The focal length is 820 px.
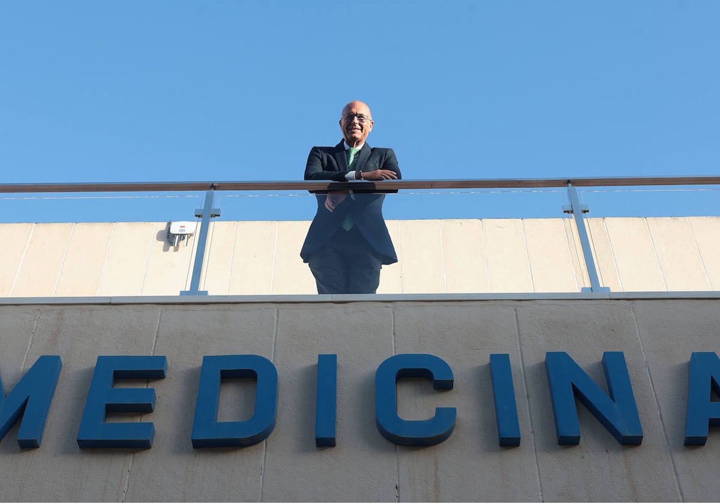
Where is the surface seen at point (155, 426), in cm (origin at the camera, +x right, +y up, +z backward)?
(-122, -104, -490)

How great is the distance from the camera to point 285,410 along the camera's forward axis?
4.97 metres

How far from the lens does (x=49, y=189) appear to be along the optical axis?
245 inches

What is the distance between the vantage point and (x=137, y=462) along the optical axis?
4727 mm

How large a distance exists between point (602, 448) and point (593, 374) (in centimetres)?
56

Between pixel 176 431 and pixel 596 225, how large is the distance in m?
3.16

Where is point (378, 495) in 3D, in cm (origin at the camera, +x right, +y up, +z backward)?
(10, -135, -454)

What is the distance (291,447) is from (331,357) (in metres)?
0.65

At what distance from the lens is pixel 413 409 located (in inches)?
195

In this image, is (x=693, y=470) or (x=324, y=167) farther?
(x=324, y=167)

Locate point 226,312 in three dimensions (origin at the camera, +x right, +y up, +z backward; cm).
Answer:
(-90, -41, -552)

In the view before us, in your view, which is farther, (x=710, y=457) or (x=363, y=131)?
(x=363, y=131)

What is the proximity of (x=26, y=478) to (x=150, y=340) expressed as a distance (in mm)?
1135

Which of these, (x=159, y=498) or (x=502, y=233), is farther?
(x=502, y=233)

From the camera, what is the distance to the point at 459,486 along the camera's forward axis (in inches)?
180

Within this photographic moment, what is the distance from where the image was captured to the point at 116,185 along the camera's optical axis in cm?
614

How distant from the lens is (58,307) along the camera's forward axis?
5.59m

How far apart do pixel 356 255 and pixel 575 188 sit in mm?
1682

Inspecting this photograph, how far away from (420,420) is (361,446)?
0.38 metres

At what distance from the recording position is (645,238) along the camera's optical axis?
574cm

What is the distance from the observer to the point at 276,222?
5.85 m
